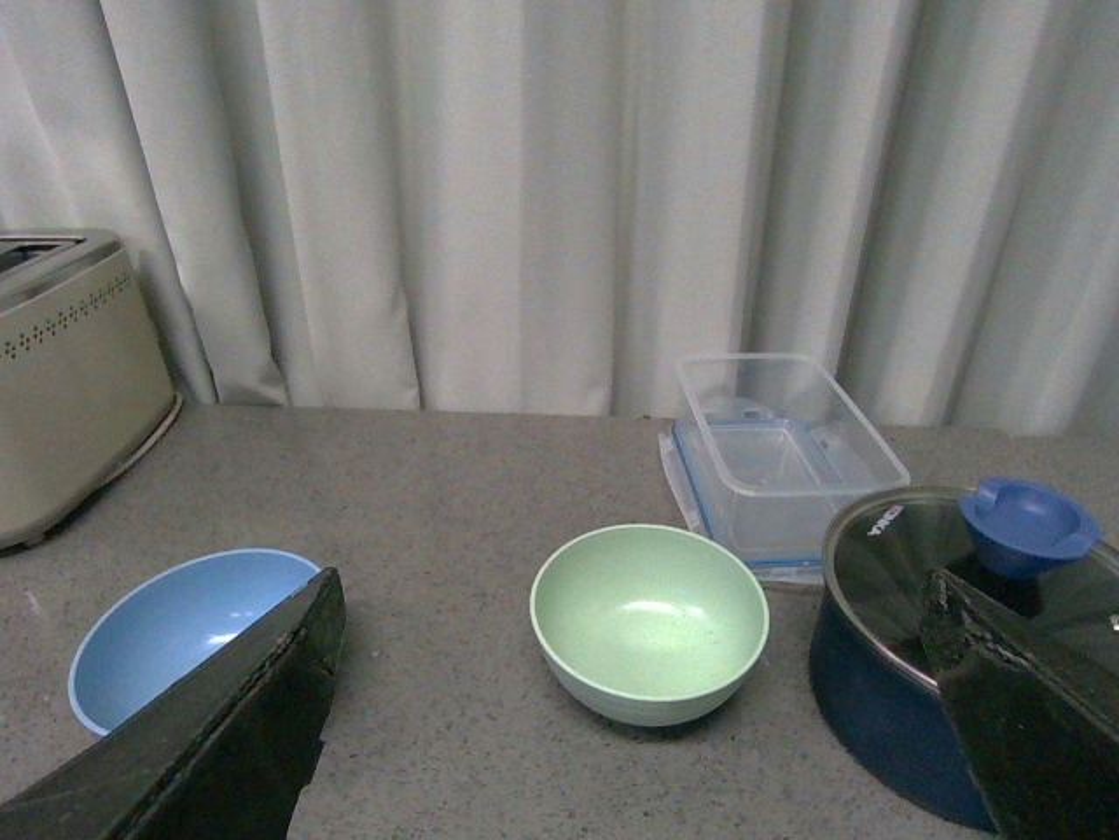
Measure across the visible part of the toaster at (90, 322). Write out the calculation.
Real span ≈ 22.5 cm
Opposite edges: (90, 230), (90, 494)
Span in pixels = 494 - 230 = 264 px
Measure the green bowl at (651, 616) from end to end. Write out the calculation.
Real span ≈ 12.8 cm
Opposite edges: (540, 569), (745, 672)
Span in pixels = √((745 - 540)² + (672 - 569)²) = 229 px
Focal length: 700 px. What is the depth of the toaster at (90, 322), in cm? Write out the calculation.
Depth = focal length · real span / span in pixels = 700 · 22.5 / 264 = 59.7 cm
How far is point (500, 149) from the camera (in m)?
0.558
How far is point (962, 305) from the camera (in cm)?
61.7
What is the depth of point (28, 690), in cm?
41.7
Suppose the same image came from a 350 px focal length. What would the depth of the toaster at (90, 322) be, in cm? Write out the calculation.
Depth = focal length · real span / span in pixels = 350 · 22.5 / 264 = 29.8 cm
